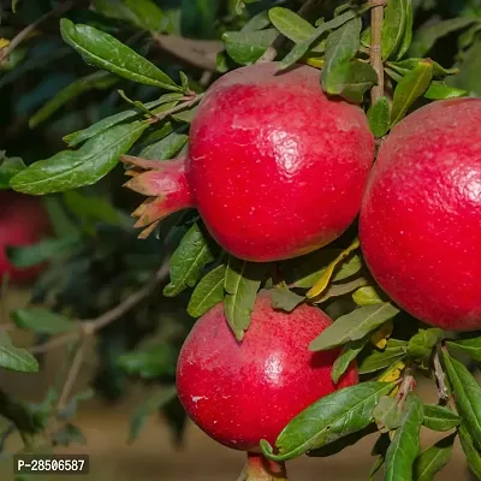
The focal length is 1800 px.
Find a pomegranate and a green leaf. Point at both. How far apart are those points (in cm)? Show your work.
Pomegranate: pixel (473, 219), depth ~ 61.0 cm
Green leaf: pixel (78, 162), depth ~ 66.9 cm
Offset across the image ~ 14.3 cm
Depth offset = 66.9 - 61.0 = 5.9 cm
Distance = sqrt(offset across the image**2 + depth offset**2) = sqrt(14.3**2 + 5.9**2) = 15.5 cm
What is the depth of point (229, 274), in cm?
68.8
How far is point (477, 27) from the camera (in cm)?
87.9
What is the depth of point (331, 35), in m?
0.658
